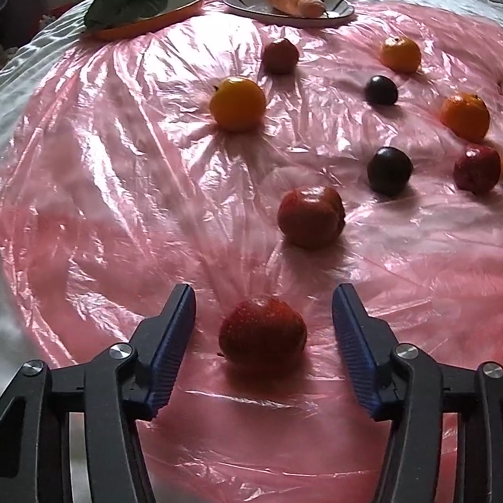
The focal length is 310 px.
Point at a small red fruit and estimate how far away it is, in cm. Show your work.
Position in the image: (311, 214)
Opposite edges: (277, 218), (344, 218)
Size in the image = 344 − 277 = 67 px
True size ≈ 3.1 cm
Depth = focal length × true size ÷ size in the image = 310 × 3.1 ÷ 67 = 14.3 cm
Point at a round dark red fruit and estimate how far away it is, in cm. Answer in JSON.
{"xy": [263, 336], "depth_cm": 9.9}
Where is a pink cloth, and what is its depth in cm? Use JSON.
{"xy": [120, 196], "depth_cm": 15.7}
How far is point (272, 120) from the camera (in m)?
0.209
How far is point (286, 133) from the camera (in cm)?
20.1
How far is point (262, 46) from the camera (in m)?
0.267
